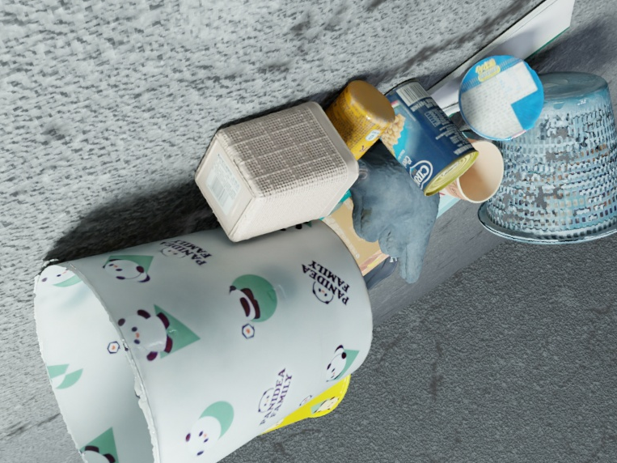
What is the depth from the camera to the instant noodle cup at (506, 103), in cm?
90.4
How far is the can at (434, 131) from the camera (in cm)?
82.5
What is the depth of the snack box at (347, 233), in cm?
110.1
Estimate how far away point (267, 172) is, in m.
0.63
